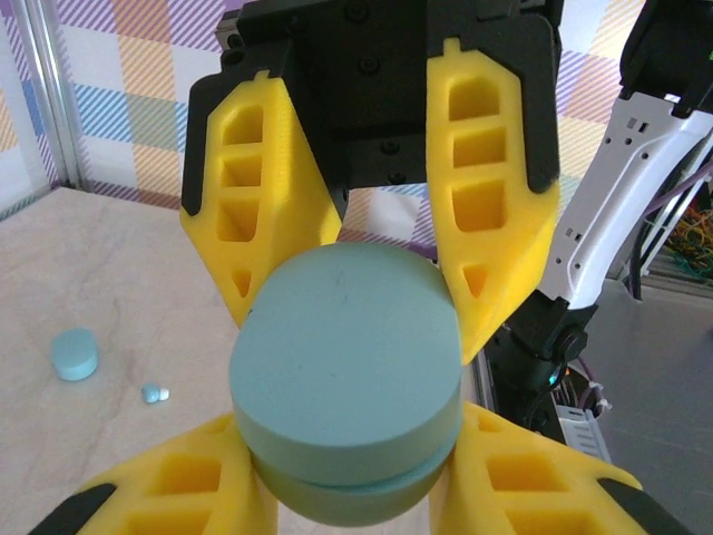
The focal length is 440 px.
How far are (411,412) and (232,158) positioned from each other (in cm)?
7.3

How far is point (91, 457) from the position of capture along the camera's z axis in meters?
0.39

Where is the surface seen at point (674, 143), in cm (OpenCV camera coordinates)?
(25.7, -10.0, 34.3)

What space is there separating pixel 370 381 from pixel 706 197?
3.289ft

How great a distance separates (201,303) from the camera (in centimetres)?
57.4

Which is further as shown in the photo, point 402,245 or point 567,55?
point 402,245

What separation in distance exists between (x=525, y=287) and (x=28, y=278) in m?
0.66

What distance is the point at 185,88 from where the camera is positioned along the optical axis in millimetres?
718

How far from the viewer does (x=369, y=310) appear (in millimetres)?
78

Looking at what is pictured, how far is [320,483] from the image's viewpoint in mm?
62

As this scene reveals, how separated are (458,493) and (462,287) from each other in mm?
37

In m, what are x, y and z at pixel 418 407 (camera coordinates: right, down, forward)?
(0.010, 0.019, 0.061)

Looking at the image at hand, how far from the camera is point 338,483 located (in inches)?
2.41

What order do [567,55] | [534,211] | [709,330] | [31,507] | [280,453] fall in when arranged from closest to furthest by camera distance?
1. [280,453]
2. [534,211]
3. [31,507]
4. [567,55]
5. [709,330]

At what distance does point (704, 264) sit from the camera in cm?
82.7

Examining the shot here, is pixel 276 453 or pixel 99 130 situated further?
pixel 99 130

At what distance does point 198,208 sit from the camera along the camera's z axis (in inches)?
4.04

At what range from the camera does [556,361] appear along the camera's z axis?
464 millimetres

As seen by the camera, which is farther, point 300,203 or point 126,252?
point 126,252

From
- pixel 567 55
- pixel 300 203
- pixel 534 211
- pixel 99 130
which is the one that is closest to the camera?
pixel 534 211

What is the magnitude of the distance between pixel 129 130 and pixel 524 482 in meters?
0.86

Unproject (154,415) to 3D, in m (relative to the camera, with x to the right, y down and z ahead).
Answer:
(-0.194, 0.145, 0.431)

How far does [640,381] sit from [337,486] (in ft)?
2.12
